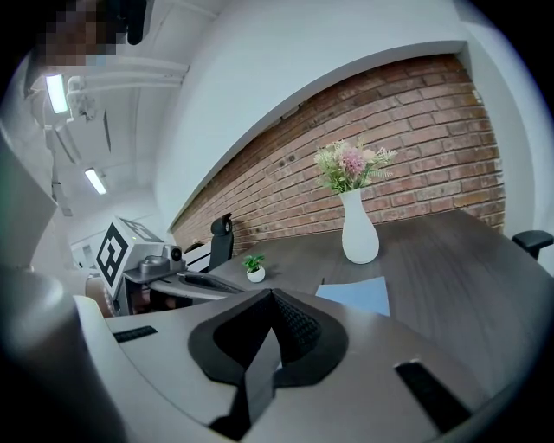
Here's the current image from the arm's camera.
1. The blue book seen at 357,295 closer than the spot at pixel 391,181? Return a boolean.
true
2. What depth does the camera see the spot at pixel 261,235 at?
1.000m
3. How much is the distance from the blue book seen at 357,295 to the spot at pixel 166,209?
3.231m
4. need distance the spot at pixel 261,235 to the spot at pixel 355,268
0.759m
